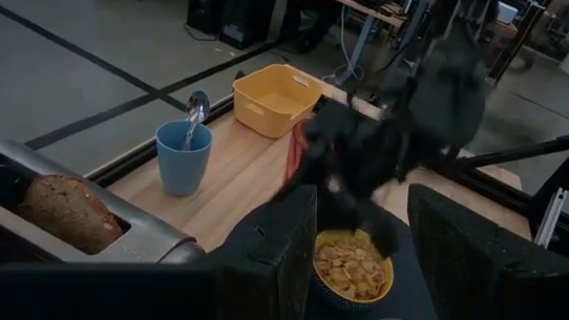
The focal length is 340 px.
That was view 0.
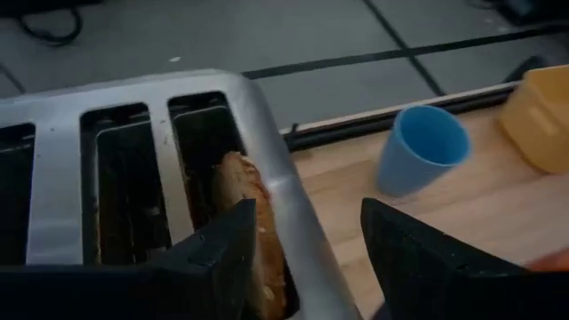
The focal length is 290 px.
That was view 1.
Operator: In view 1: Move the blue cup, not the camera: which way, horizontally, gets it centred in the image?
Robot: left
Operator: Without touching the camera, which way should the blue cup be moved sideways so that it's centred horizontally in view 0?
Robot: right
